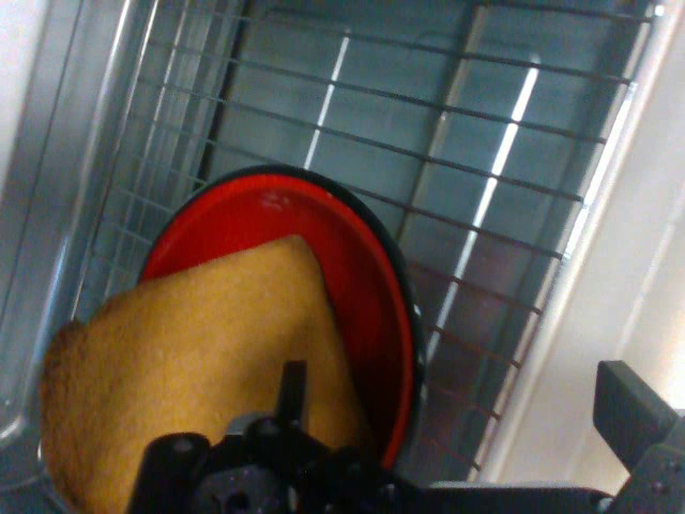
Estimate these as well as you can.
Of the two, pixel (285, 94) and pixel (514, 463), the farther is pixel (285, 94).
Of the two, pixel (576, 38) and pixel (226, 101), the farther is pixel (226, 101).
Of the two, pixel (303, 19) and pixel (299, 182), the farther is pixel (303, 19).
